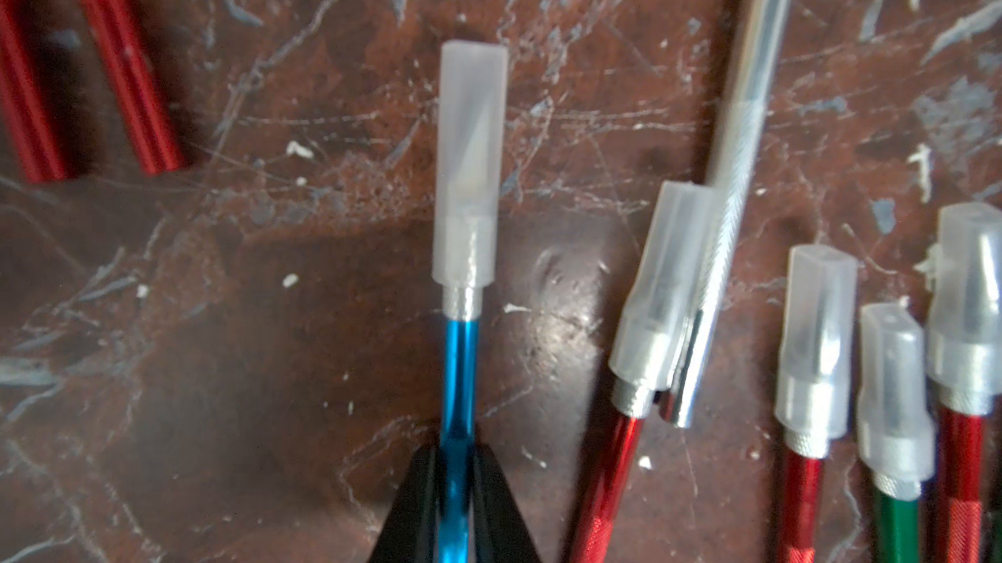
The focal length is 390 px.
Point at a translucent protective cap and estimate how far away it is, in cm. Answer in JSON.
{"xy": [815, 349], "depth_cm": 8.5}
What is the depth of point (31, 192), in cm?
7.6
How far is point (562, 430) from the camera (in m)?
0.097
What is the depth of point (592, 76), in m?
0.077
